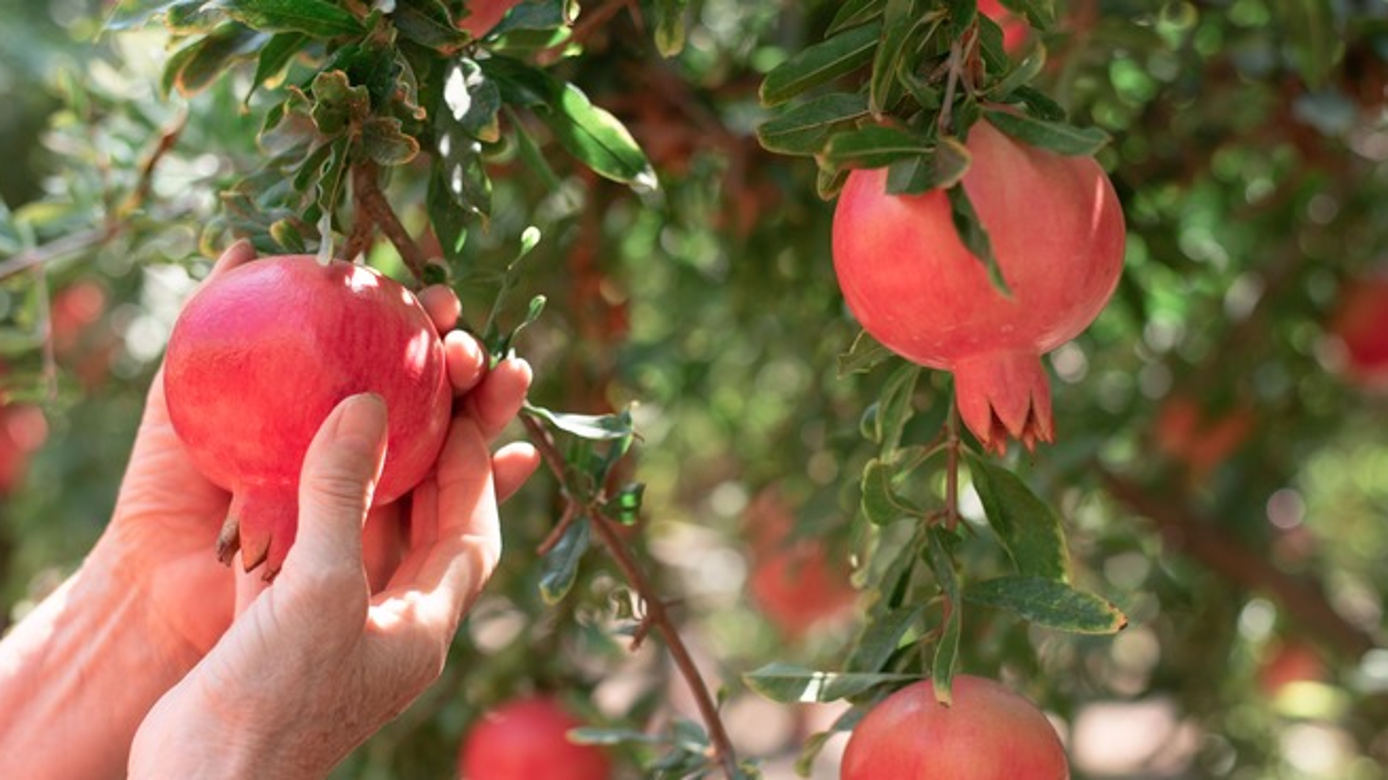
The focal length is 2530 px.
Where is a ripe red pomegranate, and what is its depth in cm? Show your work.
Location: (956, 285)
Opposite edges: (880, 340), (1113, 196)
Size in pixels = √((1113 - 880)² + (340 - 196)²) = 274 px
Real size ≈ 8.2 cm
Distance = focal length × real size / size in pixels = 2530 × 8.2 / 274 = 75.7 cm
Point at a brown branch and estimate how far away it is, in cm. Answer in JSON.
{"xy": [647, 598], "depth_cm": 88.8}
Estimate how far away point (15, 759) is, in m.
1.00
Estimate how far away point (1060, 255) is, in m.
0.75
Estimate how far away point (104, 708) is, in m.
1.00
